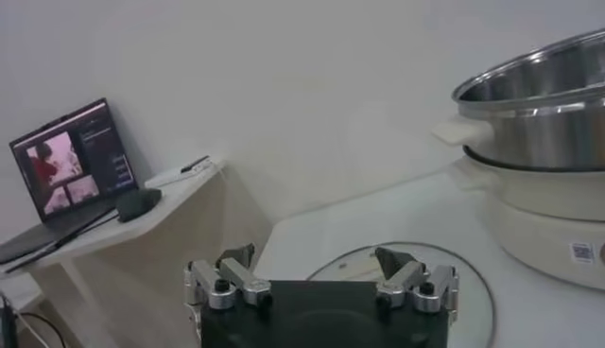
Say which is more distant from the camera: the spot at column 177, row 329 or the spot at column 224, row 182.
The spot at column 177, row 329
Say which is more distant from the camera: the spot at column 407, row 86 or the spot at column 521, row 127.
The spot at column 407, row 86
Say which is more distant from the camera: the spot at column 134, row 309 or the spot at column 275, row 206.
The spot at column 134, row 309
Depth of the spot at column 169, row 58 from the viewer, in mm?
736 millimeters
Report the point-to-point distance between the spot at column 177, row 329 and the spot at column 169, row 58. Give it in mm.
855 millimeters
